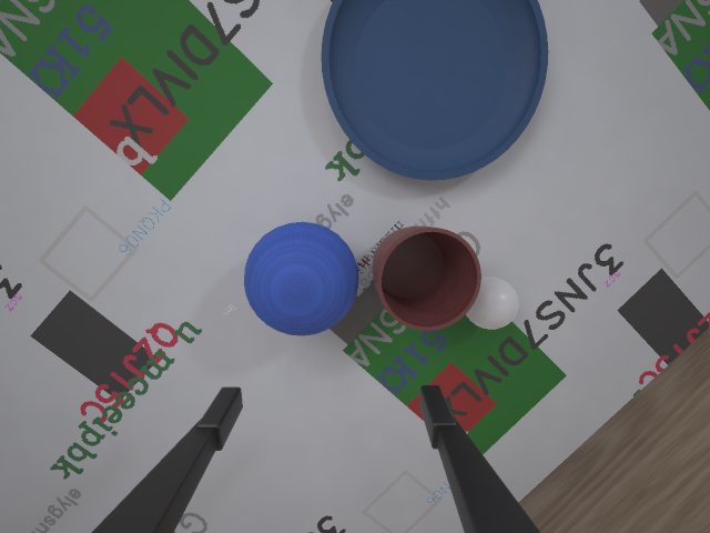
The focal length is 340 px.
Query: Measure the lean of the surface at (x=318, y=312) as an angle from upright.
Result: approx. 60 deg
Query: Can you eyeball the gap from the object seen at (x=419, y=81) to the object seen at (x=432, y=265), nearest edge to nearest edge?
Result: approx. 3 centimetres
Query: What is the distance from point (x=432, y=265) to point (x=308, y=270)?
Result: approx. 10 centimetres
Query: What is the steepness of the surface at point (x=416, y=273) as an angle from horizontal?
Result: approx. 0 deg
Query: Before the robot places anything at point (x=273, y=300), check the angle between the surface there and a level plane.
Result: approx. 23 deg
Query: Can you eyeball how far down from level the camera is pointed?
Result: approx. 80 deg
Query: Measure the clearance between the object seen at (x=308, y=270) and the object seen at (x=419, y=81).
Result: approx. 5 centimetres
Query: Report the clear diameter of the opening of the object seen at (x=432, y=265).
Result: approx. 5 centimetres
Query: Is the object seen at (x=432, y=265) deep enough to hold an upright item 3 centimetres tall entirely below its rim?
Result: yes
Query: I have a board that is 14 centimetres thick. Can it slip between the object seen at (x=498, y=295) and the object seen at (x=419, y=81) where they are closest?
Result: no
